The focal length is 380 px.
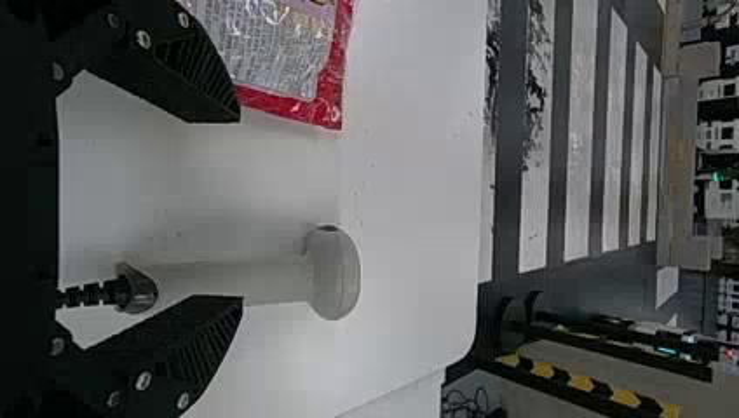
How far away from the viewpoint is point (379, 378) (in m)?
0.391

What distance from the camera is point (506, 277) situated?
84.78 inches

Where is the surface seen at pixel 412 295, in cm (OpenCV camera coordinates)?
(4.1, 9.8, 42.3)

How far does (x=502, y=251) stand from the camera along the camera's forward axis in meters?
2.110

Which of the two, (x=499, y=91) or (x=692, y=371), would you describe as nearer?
(x=692, y=371)

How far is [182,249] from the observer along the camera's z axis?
0.834ft

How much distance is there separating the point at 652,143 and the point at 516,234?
3.760 meters

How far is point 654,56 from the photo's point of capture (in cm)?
466.0

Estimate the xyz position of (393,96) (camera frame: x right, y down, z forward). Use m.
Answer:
(0.018, -0.115, 0.391)

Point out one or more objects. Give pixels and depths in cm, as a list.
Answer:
- scanner (262, 279): 23.8 cm

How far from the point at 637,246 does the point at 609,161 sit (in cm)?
149.3

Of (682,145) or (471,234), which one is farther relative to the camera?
(682,145)

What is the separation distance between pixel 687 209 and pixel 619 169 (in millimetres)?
3210

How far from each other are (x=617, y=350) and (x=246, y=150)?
2.053 meters

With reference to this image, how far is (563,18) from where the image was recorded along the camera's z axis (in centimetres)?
262.7

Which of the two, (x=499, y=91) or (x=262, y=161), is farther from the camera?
(x=499, y=91)

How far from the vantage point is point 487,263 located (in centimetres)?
200.1

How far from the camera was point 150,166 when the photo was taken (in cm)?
24.0
